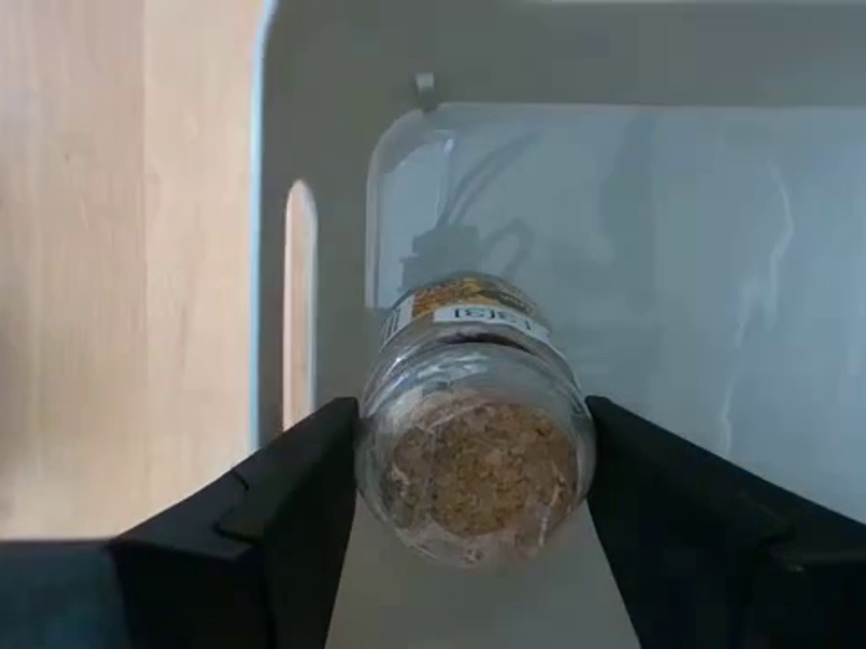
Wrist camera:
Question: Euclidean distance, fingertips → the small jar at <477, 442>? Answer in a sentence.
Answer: The small jar at <477, 442> is located 0.025 m from the end effector's fingertips.

